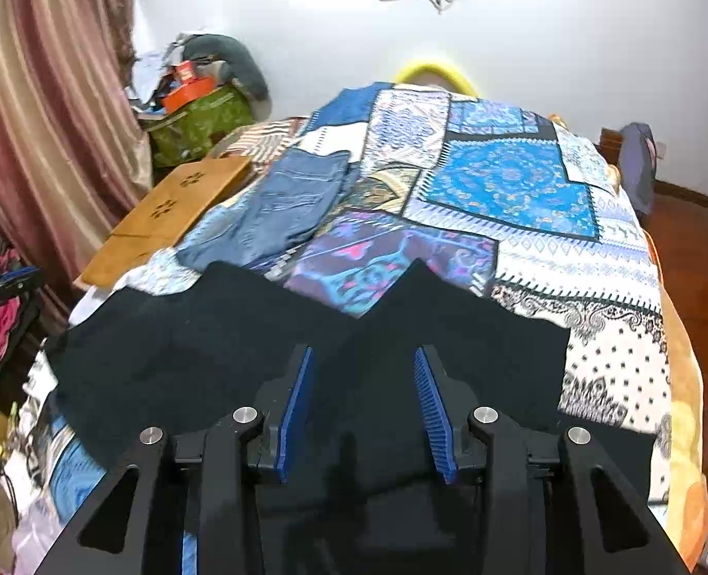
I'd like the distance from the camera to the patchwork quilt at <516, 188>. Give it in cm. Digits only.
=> 41.8
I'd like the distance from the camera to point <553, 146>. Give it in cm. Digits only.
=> 46.2
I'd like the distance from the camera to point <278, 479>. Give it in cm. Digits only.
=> 6.3
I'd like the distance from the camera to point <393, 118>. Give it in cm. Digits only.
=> 61.8
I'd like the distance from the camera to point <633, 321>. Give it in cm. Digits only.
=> 24.5
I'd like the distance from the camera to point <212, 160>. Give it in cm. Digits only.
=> 86.8
